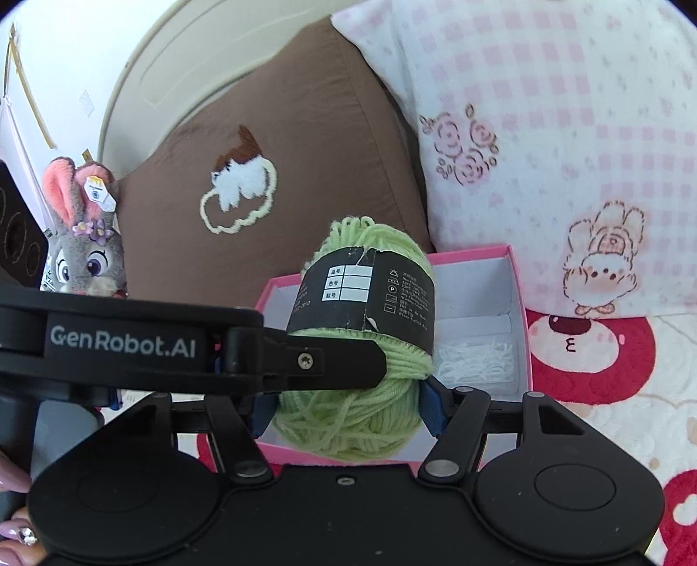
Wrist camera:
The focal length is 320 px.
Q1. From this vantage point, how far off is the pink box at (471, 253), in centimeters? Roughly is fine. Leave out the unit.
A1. 30

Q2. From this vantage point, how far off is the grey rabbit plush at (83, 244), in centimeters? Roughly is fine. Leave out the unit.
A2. 50

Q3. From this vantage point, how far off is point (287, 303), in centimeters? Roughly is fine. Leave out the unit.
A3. 42

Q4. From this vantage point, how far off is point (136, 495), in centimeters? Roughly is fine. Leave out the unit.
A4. 4

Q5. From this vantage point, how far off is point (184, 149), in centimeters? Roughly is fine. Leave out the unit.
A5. 42

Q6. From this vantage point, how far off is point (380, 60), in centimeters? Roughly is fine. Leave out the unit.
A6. 26

